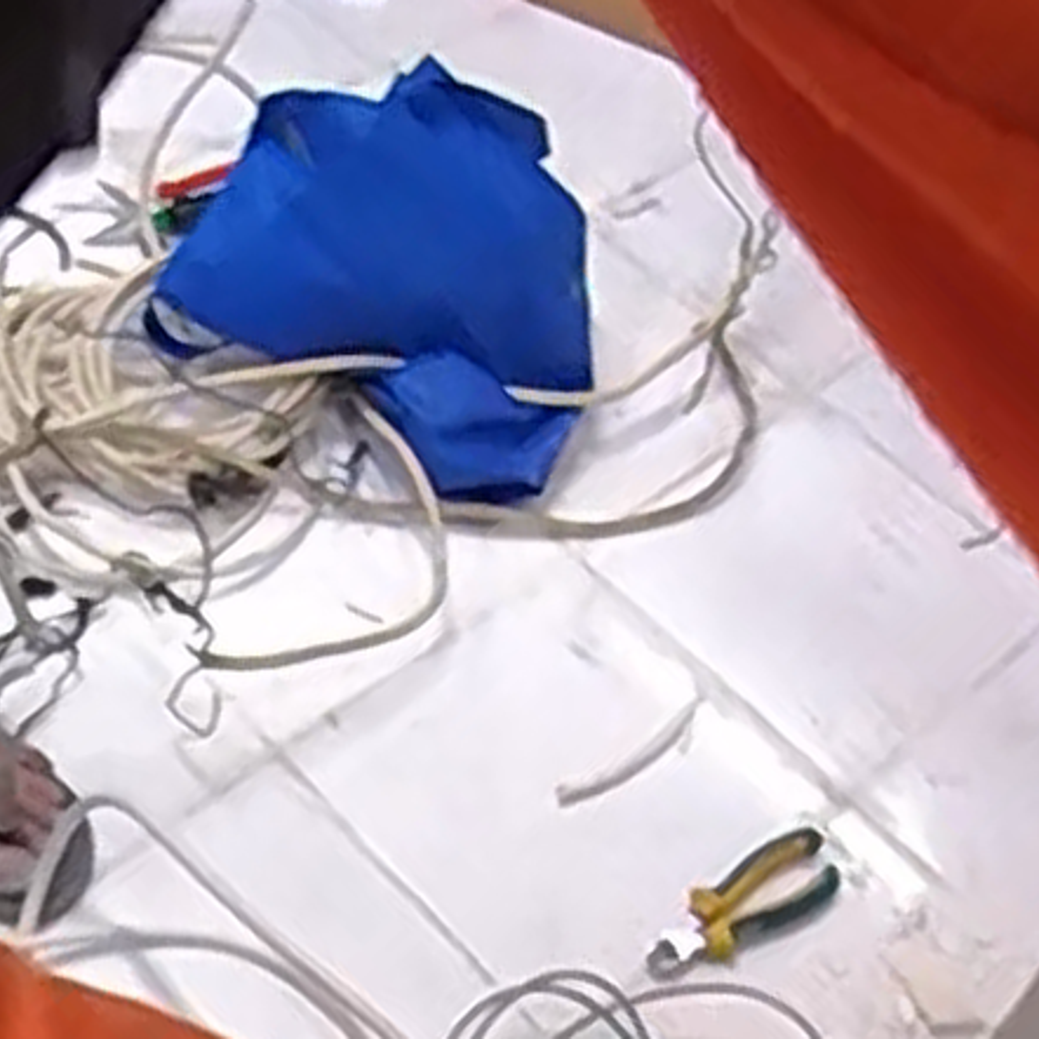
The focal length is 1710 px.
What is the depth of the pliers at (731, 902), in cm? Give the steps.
Opposite edges: (647, 969), (835, 864)
Physical size parallel to the image plane ≈ 15.4 cm
Size in pixels = √((835 − 647)² + (969 − 864)²) = 215 px
Distance from the camera = focal length × physical size / size in pixels = 1710 × 15.4 / 215 = 122.5 cm
